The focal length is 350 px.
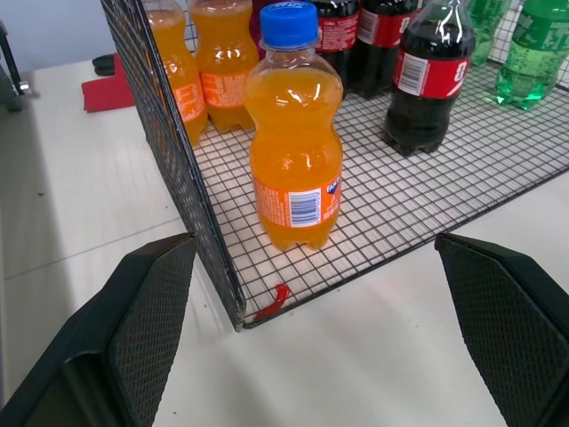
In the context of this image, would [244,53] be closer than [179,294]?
No

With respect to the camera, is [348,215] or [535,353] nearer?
[535,353]

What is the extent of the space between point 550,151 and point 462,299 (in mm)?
354

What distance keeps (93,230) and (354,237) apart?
217 mm

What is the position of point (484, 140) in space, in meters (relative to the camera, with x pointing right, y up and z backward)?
(0.213, 0.079, -0.370)

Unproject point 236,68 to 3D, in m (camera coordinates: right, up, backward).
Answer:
(-0.045, 0.139, -0.336)

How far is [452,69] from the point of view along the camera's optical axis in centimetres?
28.9

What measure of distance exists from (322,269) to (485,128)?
0.27 m

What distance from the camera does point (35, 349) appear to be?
0.22 m

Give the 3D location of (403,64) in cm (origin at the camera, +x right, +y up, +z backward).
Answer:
(10.4, 13.1, -30.5)

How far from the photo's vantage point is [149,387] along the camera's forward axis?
0.07 m

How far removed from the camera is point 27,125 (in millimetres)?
413

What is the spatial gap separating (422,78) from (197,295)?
9.95 inches

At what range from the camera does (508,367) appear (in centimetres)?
7.1

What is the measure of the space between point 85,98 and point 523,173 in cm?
50.6

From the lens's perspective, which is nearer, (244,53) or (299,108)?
(299,108)

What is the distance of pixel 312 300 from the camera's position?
0.795 feet

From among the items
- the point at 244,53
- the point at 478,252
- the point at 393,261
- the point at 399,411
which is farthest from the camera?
the point at 244,53

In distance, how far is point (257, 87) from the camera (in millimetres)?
197

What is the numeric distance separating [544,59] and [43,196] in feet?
1.71

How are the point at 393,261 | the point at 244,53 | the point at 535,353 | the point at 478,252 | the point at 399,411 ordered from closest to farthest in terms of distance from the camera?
the point at 535,353 → the point at 478,252 → the point at 399,411 → the point at 393,261 → the point at 244,53

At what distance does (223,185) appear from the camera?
0.33 metres

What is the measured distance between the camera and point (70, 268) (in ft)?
0.88
